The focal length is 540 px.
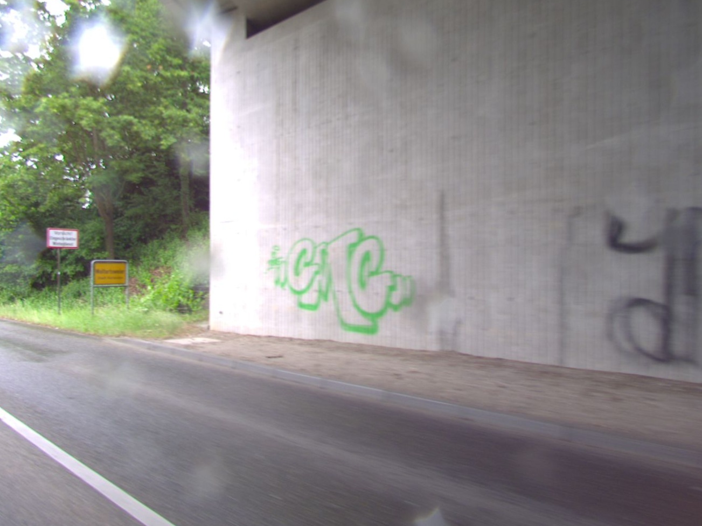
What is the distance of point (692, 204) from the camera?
624cm

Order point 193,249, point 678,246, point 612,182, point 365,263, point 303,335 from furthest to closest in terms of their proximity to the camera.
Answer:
point 193,249
point 303,335
point 365,263
point 612,182
point 678,246

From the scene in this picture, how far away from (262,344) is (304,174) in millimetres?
3357

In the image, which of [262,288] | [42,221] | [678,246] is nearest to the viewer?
[678,246]

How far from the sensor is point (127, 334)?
1191cm

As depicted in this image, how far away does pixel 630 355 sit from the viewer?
262 inches

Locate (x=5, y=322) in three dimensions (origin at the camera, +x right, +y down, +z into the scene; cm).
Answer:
(-1191, 198, 1813)

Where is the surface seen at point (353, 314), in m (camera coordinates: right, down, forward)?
(0.04, 0.90, 9.76)

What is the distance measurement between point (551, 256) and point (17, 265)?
22.9 meters

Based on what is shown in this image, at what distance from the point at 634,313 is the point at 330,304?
5.23 m

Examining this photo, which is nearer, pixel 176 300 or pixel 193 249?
pixel 176 300

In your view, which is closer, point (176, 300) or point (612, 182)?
point (612, 182)

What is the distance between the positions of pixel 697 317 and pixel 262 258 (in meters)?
8.01

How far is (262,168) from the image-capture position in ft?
38.4

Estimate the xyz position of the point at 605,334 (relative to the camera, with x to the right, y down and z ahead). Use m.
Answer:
(3.17, 0.87, 6.81)

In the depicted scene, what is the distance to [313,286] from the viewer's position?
10493 millimetres

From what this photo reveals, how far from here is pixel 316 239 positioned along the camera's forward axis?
10450 mm

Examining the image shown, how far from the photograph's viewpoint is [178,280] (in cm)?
1705

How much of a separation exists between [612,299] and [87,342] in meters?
10.2

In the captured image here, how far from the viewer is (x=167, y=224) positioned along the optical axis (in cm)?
2551

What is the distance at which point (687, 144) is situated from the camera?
6.27 meters

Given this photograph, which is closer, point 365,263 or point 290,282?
point 365,263

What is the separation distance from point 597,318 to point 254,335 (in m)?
7.24
